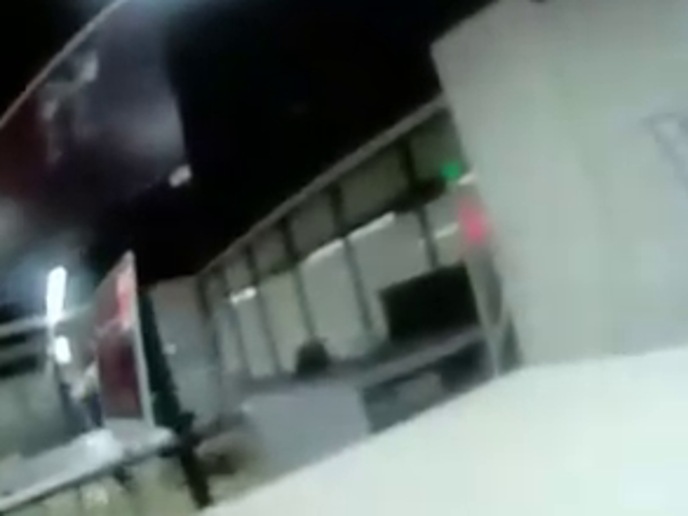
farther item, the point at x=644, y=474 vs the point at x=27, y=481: The point at x=27, y=481.
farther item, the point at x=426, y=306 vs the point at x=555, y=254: The point at x=426, y=306.
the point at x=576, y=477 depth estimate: 421 mm.
